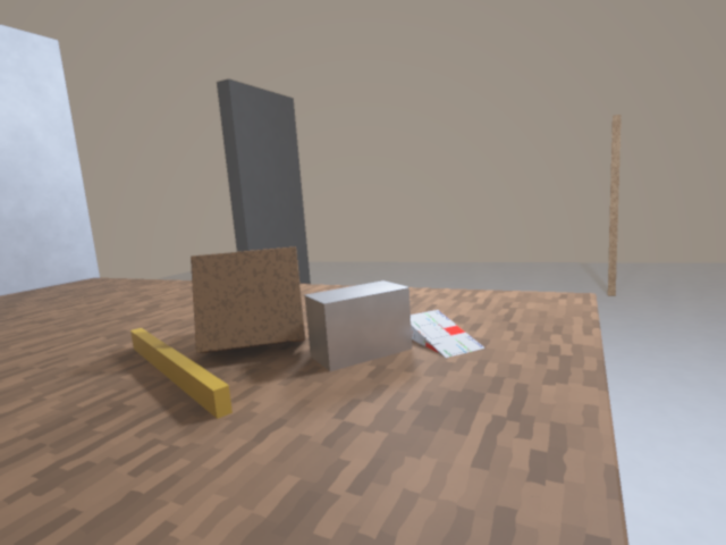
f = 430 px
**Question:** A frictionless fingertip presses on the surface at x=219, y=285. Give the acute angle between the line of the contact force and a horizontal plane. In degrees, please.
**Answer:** 20

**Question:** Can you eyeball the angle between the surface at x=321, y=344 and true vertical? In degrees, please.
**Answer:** 0

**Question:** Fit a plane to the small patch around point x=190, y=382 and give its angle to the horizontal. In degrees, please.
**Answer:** 89

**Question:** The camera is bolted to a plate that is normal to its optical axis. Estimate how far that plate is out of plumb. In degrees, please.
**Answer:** 10

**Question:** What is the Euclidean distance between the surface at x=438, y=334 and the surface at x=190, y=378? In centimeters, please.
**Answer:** 22.8

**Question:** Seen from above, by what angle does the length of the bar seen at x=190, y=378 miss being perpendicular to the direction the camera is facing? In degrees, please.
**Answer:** 49

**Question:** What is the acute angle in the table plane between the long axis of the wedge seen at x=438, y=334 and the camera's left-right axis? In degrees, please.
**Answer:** 67

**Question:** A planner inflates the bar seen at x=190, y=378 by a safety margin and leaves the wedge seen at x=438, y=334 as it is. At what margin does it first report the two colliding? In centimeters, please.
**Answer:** 18.7

